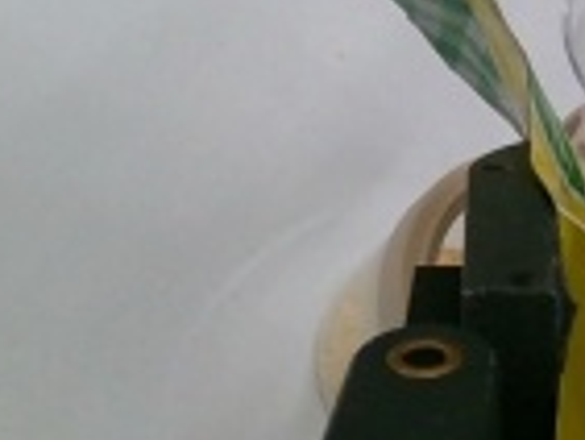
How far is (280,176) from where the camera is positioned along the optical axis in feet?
1.038

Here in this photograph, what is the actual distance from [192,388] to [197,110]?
0.307 feet

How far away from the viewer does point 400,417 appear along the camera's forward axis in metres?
0.066

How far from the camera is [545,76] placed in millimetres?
351

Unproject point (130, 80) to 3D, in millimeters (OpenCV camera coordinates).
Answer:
(-51, -46, 318)

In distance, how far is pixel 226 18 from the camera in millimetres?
333

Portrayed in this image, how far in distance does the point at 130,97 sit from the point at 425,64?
10.7 cm

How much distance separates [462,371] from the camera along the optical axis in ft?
0.231

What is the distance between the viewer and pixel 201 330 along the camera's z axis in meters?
0.295

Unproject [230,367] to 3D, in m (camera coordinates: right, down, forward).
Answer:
(-0.018, 0.046, 0.292)

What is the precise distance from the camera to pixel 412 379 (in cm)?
7.0

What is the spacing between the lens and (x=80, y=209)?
0.987ft

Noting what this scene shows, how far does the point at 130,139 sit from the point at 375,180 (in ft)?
0.270

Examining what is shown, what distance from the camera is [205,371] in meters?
0.291

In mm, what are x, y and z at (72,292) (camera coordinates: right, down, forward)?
(-64, 22, 293)
